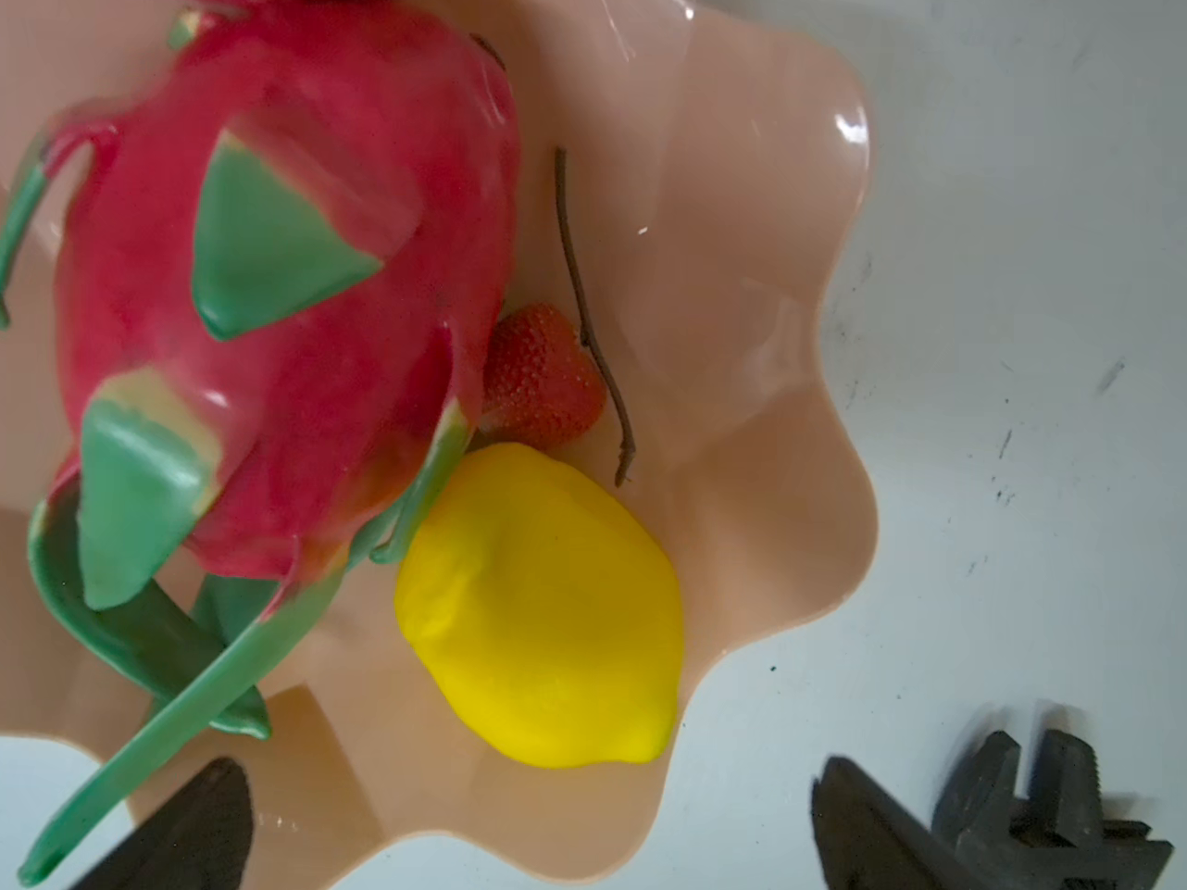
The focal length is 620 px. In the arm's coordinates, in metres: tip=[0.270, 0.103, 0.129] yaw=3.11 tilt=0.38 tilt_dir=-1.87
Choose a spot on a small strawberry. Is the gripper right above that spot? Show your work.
Small strawberry: pixel (533, 373)
Spot straight below the gripper: (497, 639)
Gap right in the image: about 0.011 m
Gap up in the image: about 0.061 m
Image right, in the arm's axes = (cos(yaw), sin(yaw)) = (cos(3.11), sin(3.11)) = (-1.000, 0.032)
Image up, in the arm's axes = (-sin(yaw), cos(yaw)) = (-0.032, -1.000)
Move = gap right * image right + gap up * image up = 0.011 * (-1.000, 0.032) + 0.061 * (-0.032, -1.000) = (-0.013, -0.061) m
Target = tip + move = (0.270, 0.103) + (-0.013, -0.061) = (0.257, 0.042) m
Length of the move = sqrt((-0.013)^2 + (-0.061)^2) = 0.062 m
Lined up (within 0.02 m)? 0.062 >= 0.02, so no
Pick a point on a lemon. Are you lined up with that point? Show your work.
Lemon: pixel (533, 602)
Spot straight below the gripper: (497, 639)
Gap right in the image: about 0.010 m
Gap up in the image: about 0.008 m
Image right, in the arm's axes = (cos(yaw), sin(yaw)) = (cos(3.11), sin(3.11)) = (-1.000, 0.032)
Image up, in the arm's axes = (-sin(yaw), cos(yaw)) = (-0.032, -1.000)
Move = gap right * image right + gap up * image up = 0.010 * (-1.000, 0.032) + 0.008 * (-0.032, -1.000) = (-0.010, -0.008) m
Target = tip + move = (0.270, 0.103) + (-0.010, -0.008) = (0.260, 0.095) m
Length of the move = sqrt((-0.010)^2 + (-0.008)^2) = 0.013 m
Lined up (within 0.02 m)? 0.013 < 0.02, so yes
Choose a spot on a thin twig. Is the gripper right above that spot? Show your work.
Thin twig: pixel (584, 316)
Spot straight below the gripper: (497, 639)
Gap right in the image: about 0.027 m
Gap up in the image: about 0.077 m
Image right, in the arm's axes = (cos(yaw), sin(yaw)) = (cos(3.11), sin(3.11)) = (-1.000, 0.032)
Image up, in the arm's axes = (-sin(yaw), cos(yaw)) = (-0.032, -1.000)
Move = gap right * image right + gap up * image up = 0.027 * (-1.000, 0.032) + 0.077 * (-0.032, -1.000) = (-0.029, -0.076) m
Target = tip + move = (0.270, 0.103) + (-0.029, -0.076) = (0.241, 0.027) m
Length of the move = sqrt((-0.029)^2 + (-0.076)^2) = 0.081 m
Lined up (within 0.02 m)? 0.081 >= 0.02, so no
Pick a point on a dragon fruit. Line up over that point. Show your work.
Dragon fruit: pixel (293, 303)
Spot straight below the gripper: (497, 639)
Gap right in the image: about -0.037 m
Gap up in the image: about 0.071 m
Image right, in the arm's axes = (cos(yaw), sin(yaw)) = (cos(3.11), sin(3.11)) = (-1.000, 0.032)
Image up, in the arm's axes = (-sin(yaw), cos(yaw)) = (-0.032, -1.000)
Move = gap right * image right + gap up * image up = -0.037 * (-1.000, 0.032) + 0.071 * (-0.032, -1.000) = (0.035, -0.072) m
Target = tip + move = (0.270, 0.103) + (0.035, -0.072) = (0.305, 0.031) m
Length of the move = sqrt(0.035^2 + (-0.072)^2) = 0.080 m
Already lined up (within 0.02 m)? 0.080 >= 0.02, so no
